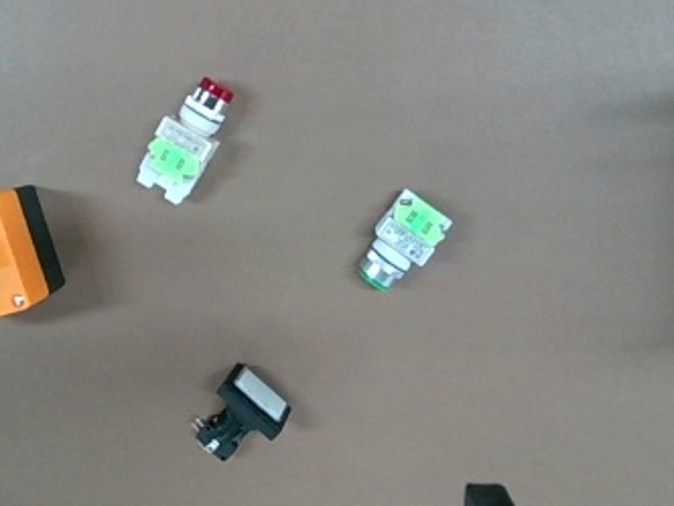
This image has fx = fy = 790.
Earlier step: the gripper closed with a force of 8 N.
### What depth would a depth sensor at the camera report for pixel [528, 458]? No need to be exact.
567 mm

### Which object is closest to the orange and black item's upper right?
the white part with the red end

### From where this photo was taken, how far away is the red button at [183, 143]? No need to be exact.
502 mm

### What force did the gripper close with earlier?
8 N

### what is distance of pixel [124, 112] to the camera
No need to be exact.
526 mm

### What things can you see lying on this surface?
A white part with a red end, a white part with a green end, a black part with a pale rectangular face, an orange and black object, and a dark object at the bottom edge.

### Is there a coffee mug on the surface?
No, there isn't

